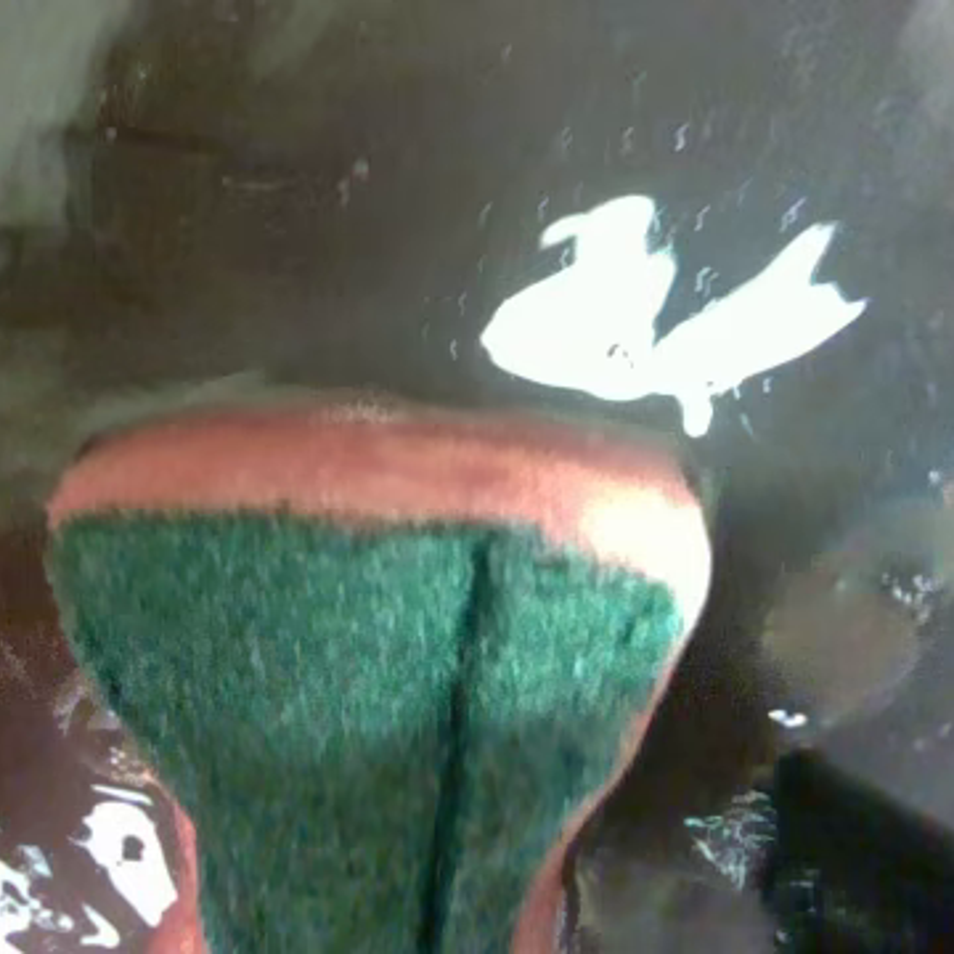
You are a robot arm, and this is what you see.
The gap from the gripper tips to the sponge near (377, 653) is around 0.03 meters.
